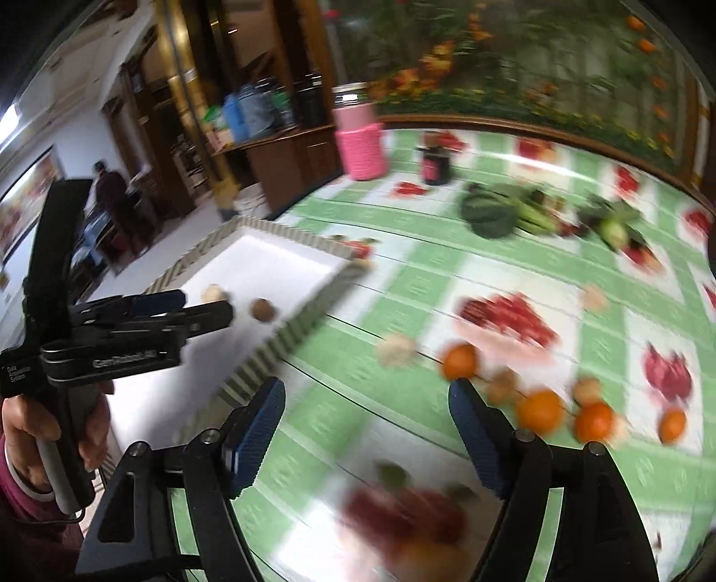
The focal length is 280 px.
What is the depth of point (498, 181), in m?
0.404
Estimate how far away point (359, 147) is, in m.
0.418
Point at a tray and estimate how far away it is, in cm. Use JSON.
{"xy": [302, 271], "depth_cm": 30.2}
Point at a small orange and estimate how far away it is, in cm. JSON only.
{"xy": [461, 360], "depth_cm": 17.5}
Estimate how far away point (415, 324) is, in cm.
23.5
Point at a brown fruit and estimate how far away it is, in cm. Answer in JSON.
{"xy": [587, 387], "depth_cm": 14.3}
